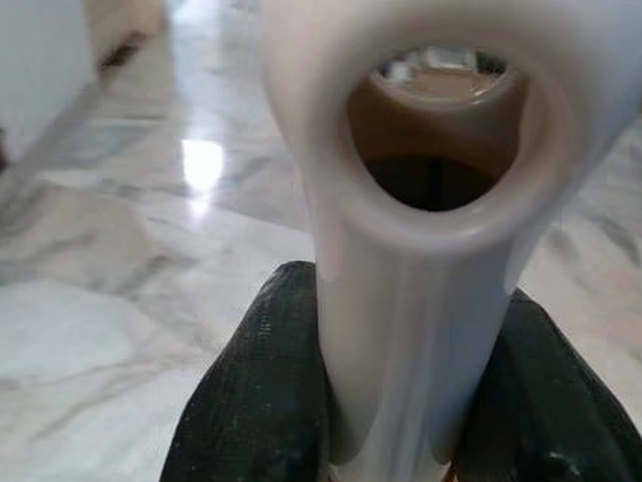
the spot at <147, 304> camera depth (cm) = 111.2
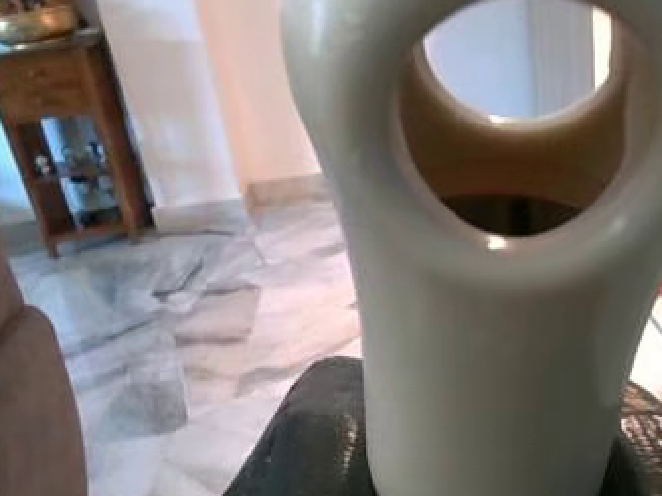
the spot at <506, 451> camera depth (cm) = 5.8
